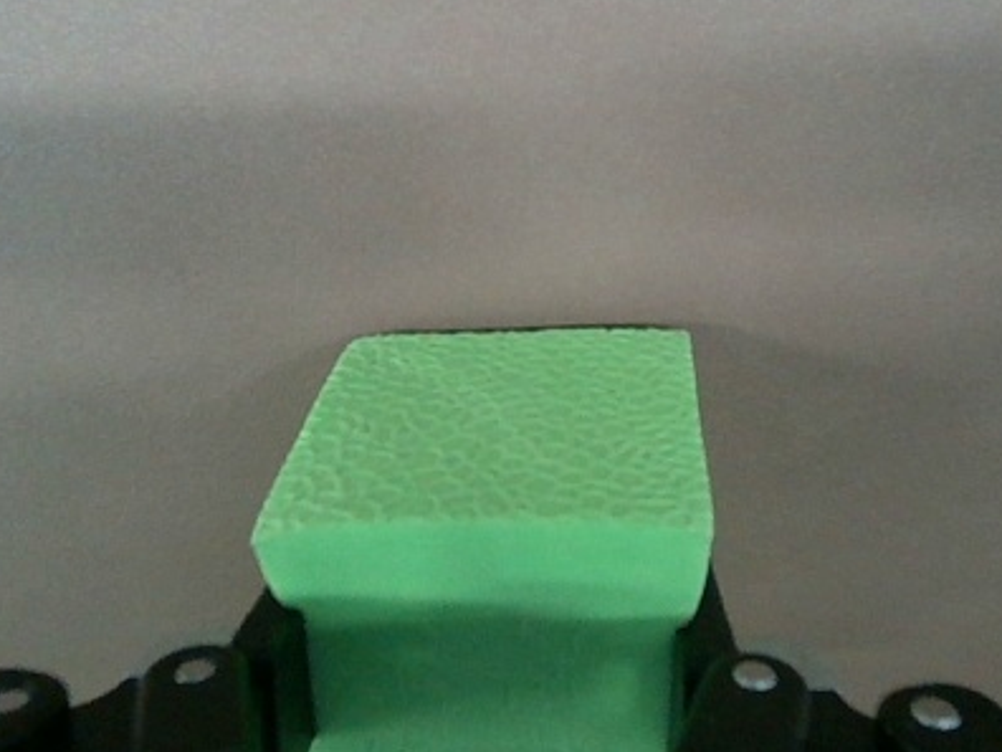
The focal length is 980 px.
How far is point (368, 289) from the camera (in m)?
0.177
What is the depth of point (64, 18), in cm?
16.4
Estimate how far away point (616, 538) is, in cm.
11.8
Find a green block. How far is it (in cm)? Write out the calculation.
Position in the image: (484, 525)
Edges: (269, 586), (702, 586)
Size in the image = 702 - 269 = 433 px
Real size: about 5.4 cm
Depth = focal length * real size / size in the image = 980 * 5.4 / 433 = 12.2 cm
